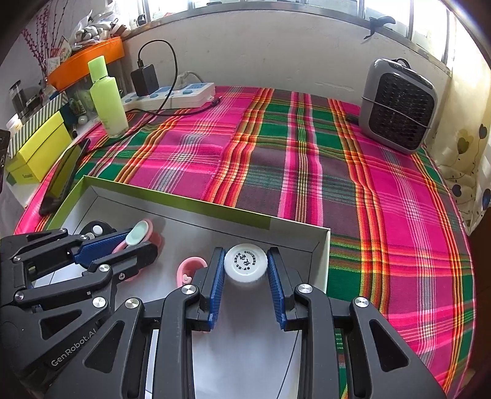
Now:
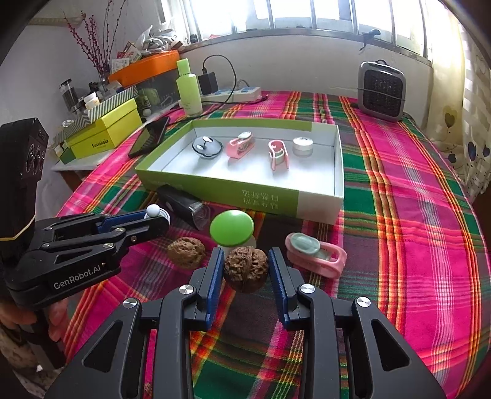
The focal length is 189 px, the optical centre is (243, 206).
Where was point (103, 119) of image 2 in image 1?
[21, 151]
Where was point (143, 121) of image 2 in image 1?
[72, 138]
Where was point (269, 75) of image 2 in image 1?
[232, 63]
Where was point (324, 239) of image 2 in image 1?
out of view
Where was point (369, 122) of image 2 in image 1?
[376, 159]
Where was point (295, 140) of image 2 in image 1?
[229, 265]
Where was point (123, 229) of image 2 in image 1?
moved
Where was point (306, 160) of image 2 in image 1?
[249, 300]
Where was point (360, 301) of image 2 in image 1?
on the gripper
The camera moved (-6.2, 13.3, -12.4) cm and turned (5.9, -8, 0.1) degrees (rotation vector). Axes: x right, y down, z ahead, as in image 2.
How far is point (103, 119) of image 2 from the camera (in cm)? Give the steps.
In image 1: (21, 151)
Lens distortion: too large to triangulate
Depth by eye: about 34.6 cm
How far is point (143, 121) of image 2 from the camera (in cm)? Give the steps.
In image 1: (72, 138)
Lens distortion: too large to triangulate
Depth by eye: about 50.5 cm
